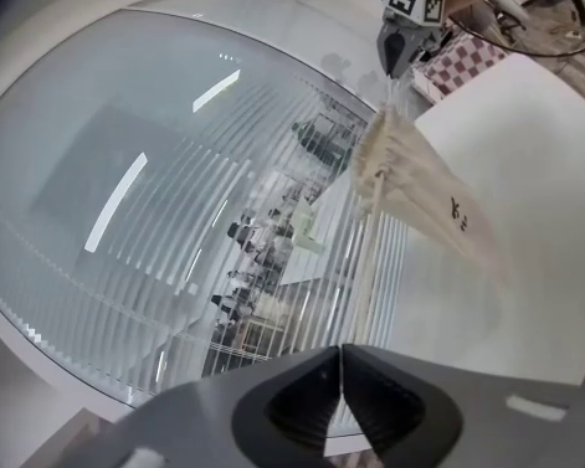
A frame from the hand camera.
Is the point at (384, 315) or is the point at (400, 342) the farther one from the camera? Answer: The point at (384, 315).
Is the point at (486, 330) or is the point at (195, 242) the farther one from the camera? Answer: The point at (195, 242).
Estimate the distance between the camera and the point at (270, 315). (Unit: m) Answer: ~0.355 meters.
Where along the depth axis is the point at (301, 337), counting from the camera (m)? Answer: ~0.354 meters.
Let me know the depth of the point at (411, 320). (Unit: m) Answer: ~0.346 meters.
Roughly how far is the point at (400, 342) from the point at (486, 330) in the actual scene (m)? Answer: ~0.200 meters.
